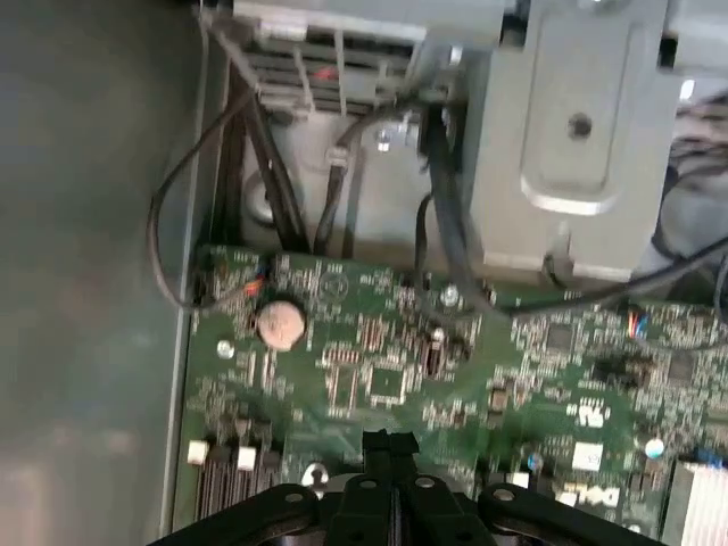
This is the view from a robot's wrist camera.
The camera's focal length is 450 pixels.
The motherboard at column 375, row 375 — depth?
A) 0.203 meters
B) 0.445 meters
A
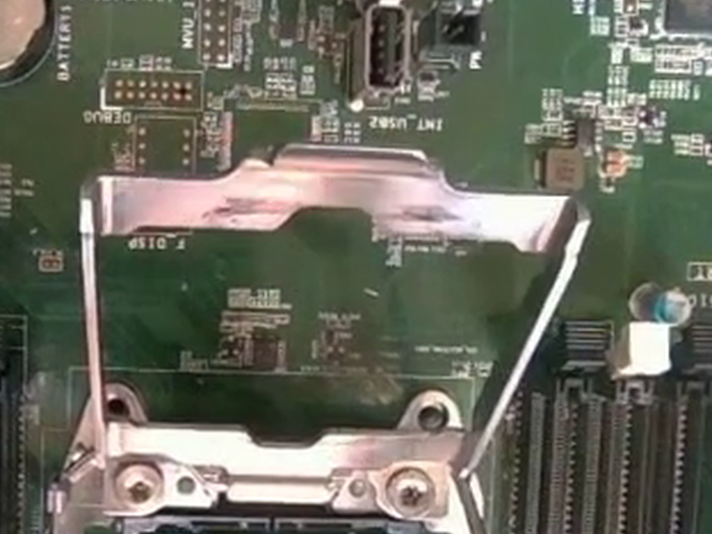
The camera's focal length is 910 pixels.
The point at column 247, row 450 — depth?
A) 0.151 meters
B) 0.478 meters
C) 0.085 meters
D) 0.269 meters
A
